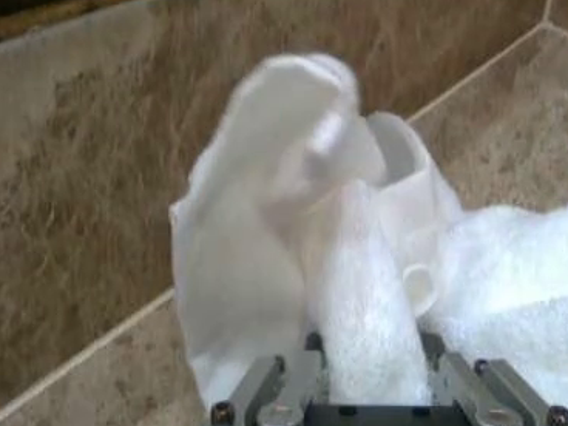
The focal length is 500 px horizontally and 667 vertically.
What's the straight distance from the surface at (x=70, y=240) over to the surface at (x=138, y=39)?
7.0 cm.
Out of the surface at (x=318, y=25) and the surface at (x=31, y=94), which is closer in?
The surface at (x=31, y=94).
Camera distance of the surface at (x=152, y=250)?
26.0 cm.
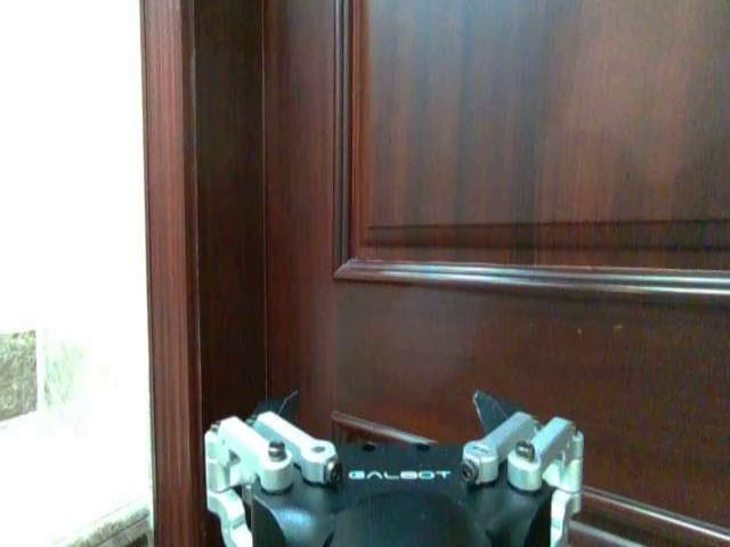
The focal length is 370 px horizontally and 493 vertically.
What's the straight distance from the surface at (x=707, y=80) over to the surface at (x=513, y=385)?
21.9 cm.
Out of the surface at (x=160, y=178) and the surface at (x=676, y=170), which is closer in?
The surface at (x=676, y=170).
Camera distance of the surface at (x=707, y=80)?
26.3 cm.
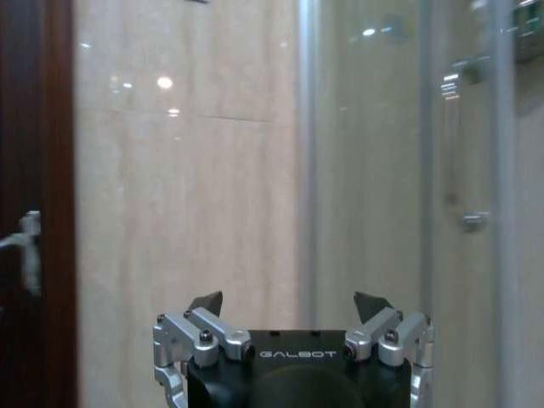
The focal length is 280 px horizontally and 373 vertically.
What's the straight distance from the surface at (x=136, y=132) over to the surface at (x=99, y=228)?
18.1 cm.
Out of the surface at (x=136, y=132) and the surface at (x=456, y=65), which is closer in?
The surface at (x=456, y=65).
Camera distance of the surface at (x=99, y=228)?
61.4 cm.
